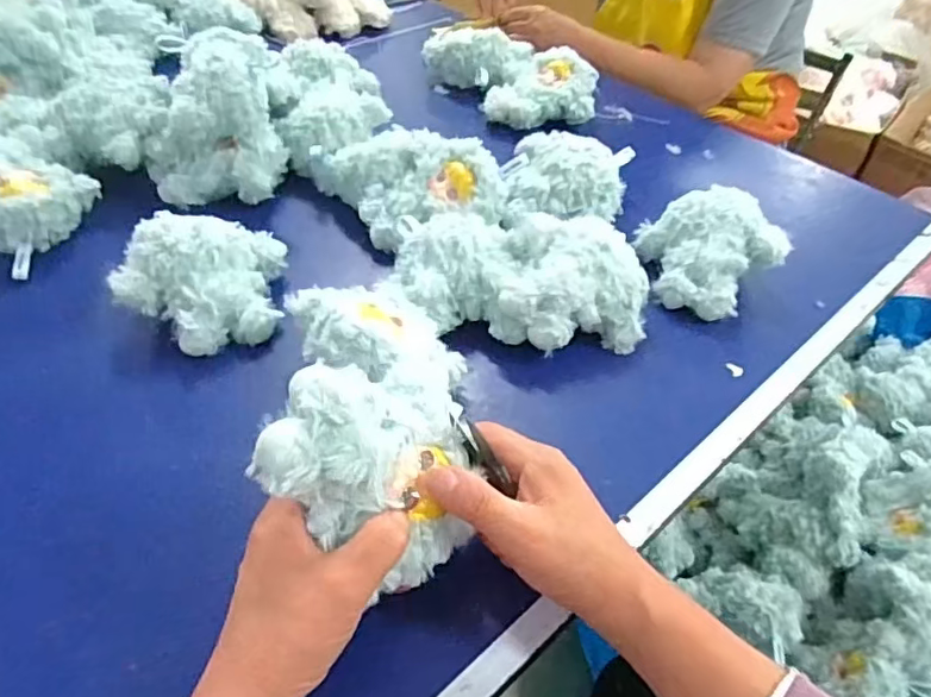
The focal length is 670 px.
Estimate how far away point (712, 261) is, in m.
0.56
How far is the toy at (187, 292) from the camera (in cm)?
53.5
